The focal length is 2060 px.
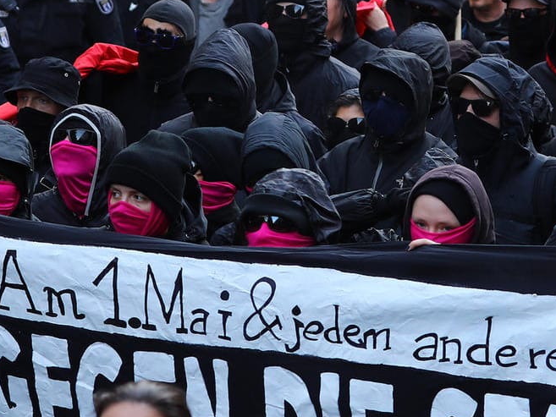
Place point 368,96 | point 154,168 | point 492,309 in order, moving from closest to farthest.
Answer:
point 492,309
point 154,168
point 368,96

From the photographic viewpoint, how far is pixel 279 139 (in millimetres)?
7432

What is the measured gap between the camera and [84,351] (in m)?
5.52

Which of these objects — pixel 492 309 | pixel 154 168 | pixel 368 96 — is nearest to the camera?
pixel 492 309

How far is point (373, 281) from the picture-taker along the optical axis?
530 centimetres

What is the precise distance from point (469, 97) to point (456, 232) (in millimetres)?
1344

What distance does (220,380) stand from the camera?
17.7 feet

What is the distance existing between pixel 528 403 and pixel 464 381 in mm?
178

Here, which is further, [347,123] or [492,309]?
[347,123]

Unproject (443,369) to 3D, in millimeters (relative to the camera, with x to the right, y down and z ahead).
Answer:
(423, 410, 5230)

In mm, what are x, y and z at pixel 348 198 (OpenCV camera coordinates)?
(241, -35, 7064)

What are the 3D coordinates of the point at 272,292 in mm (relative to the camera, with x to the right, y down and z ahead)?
(-13, 218, 5363)

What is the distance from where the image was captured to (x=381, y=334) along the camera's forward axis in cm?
529

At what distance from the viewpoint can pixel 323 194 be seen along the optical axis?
635 centimetres

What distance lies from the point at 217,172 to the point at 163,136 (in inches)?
38.5

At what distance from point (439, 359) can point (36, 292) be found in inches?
44.3

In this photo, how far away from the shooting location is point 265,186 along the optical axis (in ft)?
20.8

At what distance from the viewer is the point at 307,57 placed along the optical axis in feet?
30.8

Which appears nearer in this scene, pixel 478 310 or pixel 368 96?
pixel 478 310

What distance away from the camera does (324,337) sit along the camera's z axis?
5.31 m

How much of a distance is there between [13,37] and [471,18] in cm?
255

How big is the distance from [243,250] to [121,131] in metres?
2.00
